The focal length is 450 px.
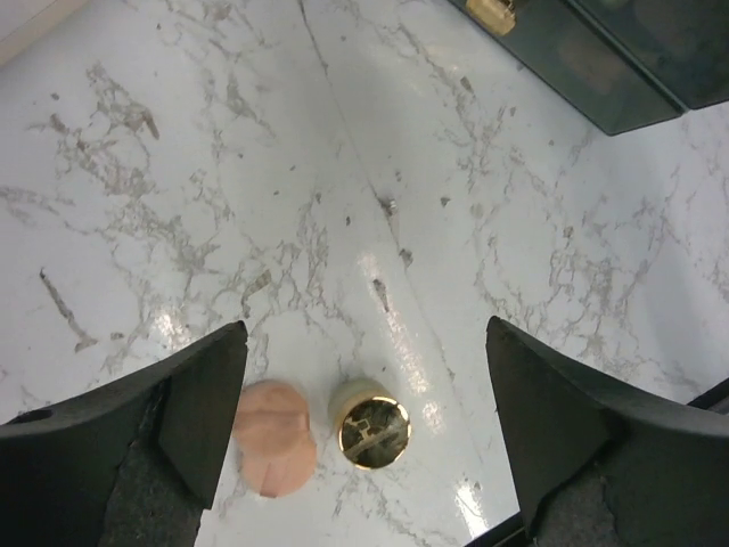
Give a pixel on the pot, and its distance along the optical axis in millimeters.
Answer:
(371,424), 328 millimeters

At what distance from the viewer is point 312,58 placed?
343 mm

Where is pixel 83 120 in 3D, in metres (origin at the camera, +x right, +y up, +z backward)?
(-0.199, 0.107, -0.305)

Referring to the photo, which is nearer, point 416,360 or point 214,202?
point 214,202

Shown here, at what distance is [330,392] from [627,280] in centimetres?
30.7

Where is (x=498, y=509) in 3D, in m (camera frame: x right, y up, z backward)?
(0.120, -0.221, -0.418)

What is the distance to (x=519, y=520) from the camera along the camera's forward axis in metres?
0.427

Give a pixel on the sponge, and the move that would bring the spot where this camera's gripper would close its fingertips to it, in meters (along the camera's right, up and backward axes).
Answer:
[275, 437], offset (-0.070, -0.101, -0.182)

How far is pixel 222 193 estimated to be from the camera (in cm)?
33.3

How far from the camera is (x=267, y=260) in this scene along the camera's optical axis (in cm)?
34.5

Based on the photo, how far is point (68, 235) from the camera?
0.308 metres

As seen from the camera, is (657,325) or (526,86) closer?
(526,86)

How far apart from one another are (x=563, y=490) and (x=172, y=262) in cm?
30.5

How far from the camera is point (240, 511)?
1.161 ft

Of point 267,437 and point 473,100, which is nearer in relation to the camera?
point 267,437

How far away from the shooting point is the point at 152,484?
0.085 m

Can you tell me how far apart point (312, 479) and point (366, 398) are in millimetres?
99

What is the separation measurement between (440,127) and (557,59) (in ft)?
0.349

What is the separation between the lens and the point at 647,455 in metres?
0.064
